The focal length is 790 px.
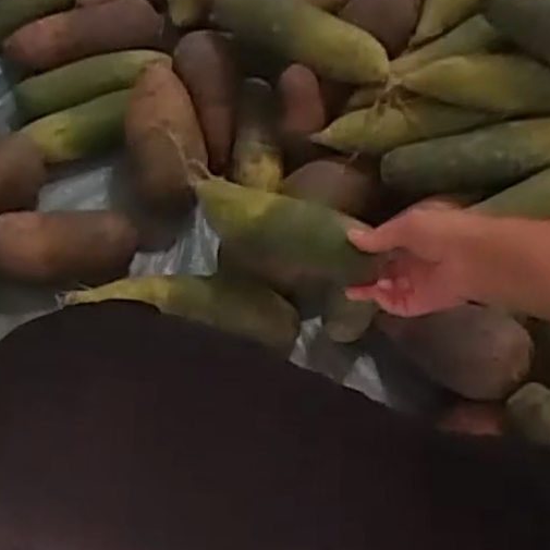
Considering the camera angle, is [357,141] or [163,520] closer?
[163,520]

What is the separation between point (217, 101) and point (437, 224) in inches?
14.52

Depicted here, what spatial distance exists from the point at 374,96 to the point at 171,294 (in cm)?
31.2

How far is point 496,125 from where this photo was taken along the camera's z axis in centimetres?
83.5

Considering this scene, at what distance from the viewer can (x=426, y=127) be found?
0.845m

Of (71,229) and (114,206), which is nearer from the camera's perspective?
(71,229)

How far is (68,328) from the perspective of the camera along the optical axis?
1.055 ft

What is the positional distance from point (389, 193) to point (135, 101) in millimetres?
279

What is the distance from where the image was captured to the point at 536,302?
1.837 feet

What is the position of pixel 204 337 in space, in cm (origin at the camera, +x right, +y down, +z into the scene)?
(-3.1, 2.7, 34.0)

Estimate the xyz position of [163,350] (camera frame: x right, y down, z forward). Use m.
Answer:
(-0.047, 0.032, 0.328)

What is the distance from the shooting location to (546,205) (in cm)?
80.8

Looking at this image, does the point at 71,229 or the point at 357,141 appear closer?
the point at 71,229

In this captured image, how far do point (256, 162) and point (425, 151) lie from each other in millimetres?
170

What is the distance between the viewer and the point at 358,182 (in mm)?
848

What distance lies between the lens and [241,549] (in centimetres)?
30.8

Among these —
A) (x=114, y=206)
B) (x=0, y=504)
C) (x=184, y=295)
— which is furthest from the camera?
(x=114, y=206)

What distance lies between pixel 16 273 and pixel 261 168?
11.30 inches

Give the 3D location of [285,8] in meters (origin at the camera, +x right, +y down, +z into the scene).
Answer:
(0.006, -0.276, 0.864)

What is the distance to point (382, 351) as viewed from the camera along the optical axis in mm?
824

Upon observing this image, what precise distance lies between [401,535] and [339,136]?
0.556 metres

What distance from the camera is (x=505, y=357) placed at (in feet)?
2.407

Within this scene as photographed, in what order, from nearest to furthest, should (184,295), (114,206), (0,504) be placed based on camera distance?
(0,504) < (184,295) < (114,206)
